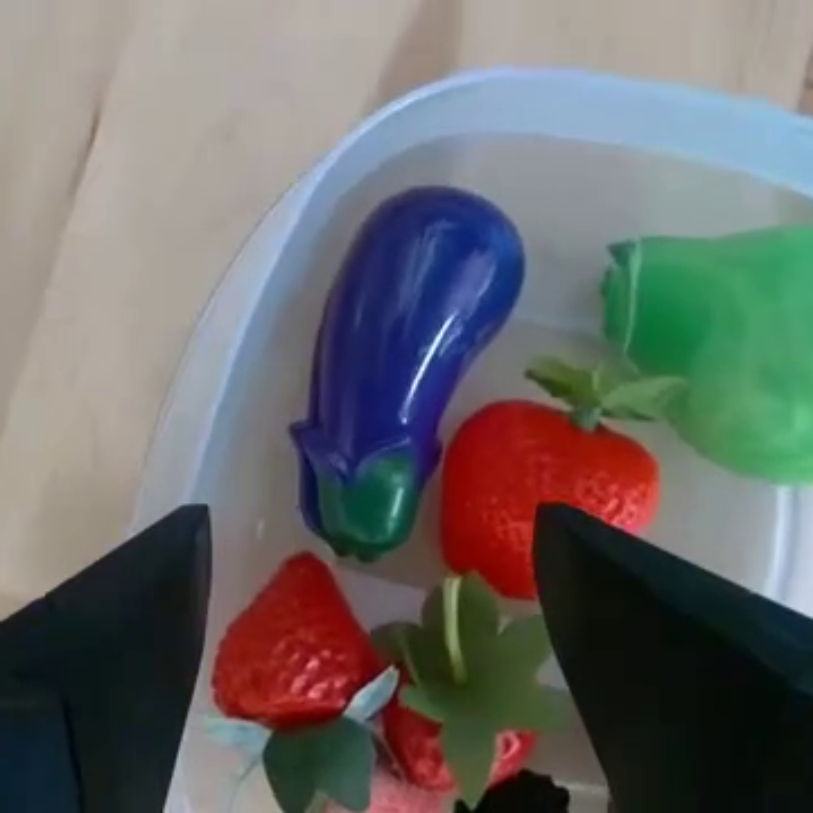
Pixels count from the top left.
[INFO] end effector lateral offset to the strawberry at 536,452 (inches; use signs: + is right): 1.2
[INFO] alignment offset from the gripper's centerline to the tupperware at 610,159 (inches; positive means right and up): [2.3, 2.0]
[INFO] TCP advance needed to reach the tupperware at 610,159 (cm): 8.6
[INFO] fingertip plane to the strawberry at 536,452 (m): 0.031
